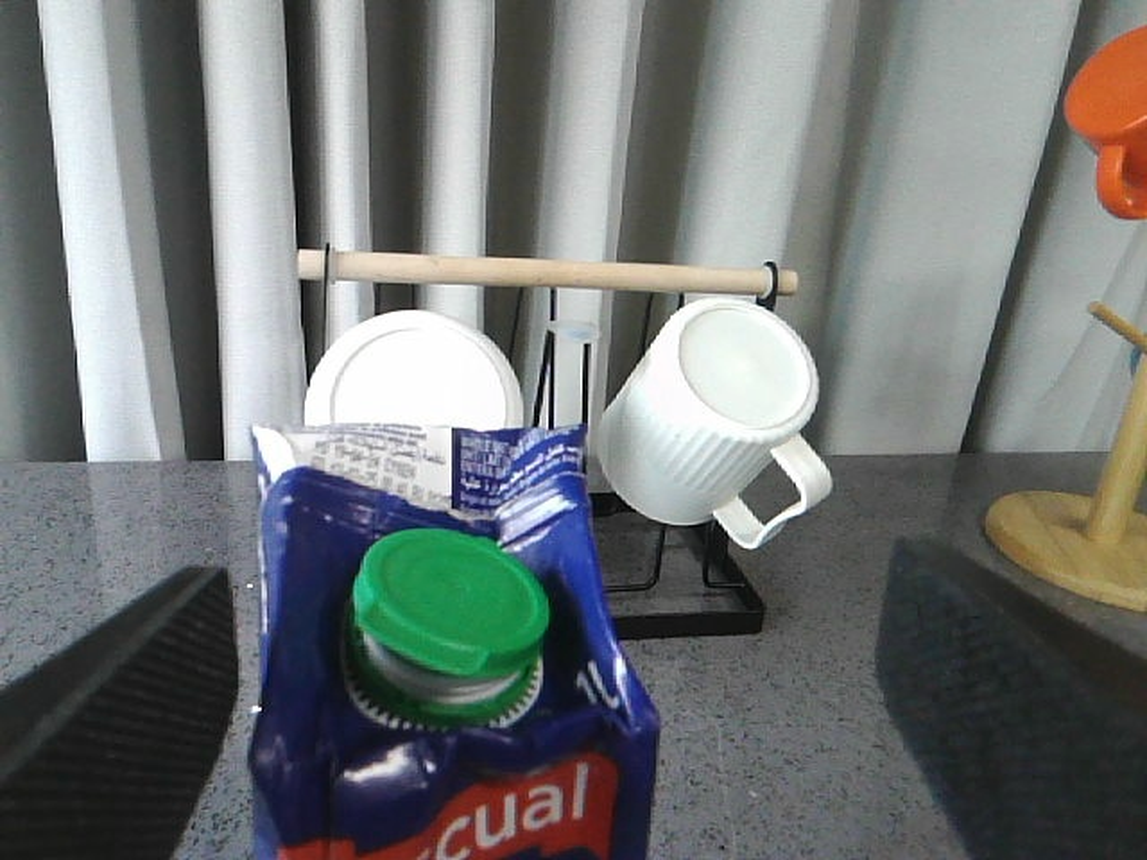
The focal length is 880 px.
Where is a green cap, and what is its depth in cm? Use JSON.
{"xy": [443, 599], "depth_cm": 13.2}
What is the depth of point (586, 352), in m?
0.40
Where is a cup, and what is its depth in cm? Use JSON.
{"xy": [714, 404], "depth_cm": 37.5}
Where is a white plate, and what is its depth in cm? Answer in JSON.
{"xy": [407, 366], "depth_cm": 35.2}
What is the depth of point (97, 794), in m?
0.09
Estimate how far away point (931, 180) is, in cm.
61.5
